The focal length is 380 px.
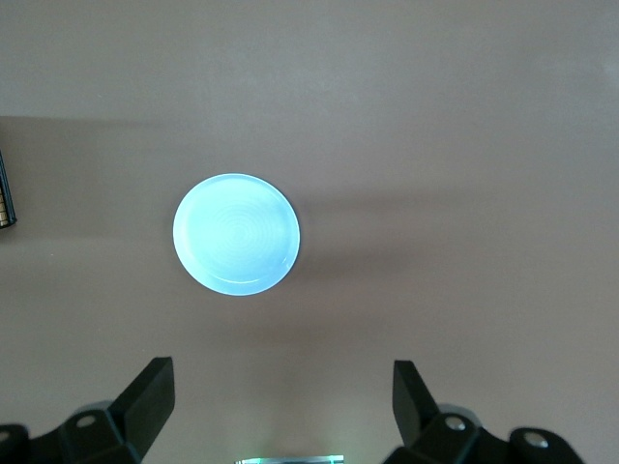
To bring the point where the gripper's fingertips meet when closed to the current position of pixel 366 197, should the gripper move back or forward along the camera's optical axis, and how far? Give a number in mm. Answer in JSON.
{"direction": "forward", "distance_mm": 390}

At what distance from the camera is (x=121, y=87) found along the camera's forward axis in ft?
1.691

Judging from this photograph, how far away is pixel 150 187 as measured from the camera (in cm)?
55.0

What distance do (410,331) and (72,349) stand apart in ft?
1.833

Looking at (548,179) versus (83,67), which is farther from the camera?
(548,179)

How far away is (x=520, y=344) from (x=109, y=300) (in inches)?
26.43

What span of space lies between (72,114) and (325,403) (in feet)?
1.959

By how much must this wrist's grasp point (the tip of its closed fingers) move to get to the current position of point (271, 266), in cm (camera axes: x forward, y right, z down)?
(41.0, -5.1, -1.0)

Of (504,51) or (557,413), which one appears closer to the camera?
(504,51)

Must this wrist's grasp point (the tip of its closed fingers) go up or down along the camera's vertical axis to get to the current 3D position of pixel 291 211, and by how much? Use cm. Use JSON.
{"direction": "up", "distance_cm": 9.3}

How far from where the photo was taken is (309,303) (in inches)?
23.40

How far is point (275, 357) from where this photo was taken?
0.618 m

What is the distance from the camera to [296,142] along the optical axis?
1.753 ft

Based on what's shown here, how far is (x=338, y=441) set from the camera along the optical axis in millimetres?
659

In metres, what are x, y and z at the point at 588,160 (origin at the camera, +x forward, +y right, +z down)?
(0.540, 0.403, -0.106)

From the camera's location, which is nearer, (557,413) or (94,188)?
(94,188)

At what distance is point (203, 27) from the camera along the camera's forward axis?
0.497 m

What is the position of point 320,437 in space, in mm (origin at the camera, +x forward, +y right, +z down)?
(657, 15, 360)

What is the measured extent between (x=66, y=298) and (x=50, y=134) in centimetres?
25.3

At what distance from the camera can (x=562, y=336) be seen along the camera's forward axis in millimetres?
609

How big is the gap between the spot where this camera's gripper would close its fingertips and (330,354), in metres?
0.475

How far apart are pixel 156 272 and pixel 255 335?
187 millimetres

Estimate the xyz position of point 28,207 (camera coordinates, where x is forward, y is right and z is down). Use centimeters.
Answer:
(55.7, -42.6, -3.9)

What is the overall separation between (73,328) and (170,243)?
8.85 inches

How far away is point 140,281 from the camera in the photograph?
0.586 m
